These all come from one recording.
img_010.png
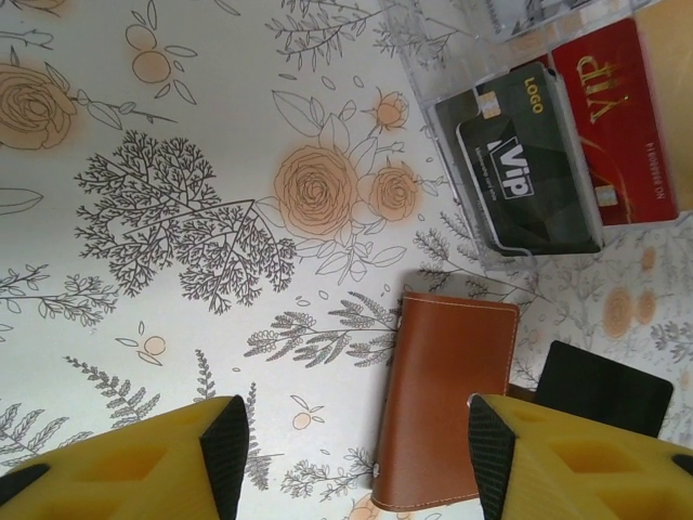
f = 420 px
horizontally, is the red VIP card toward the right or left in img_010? Right
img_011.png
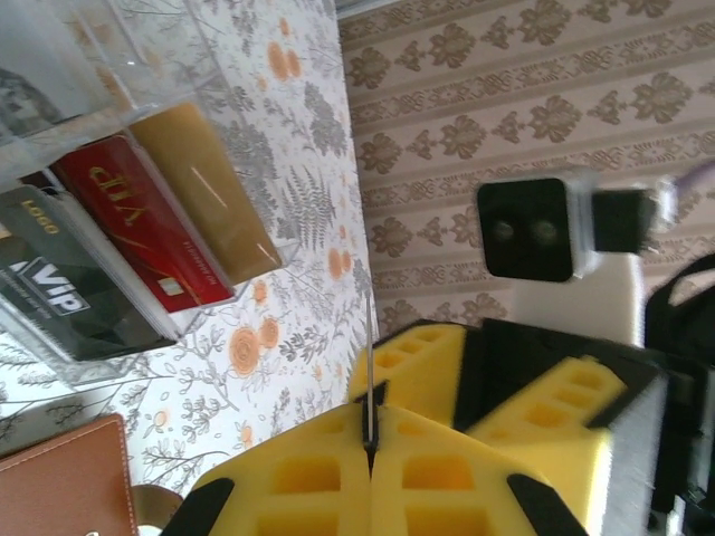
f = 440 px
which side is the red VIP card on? Left
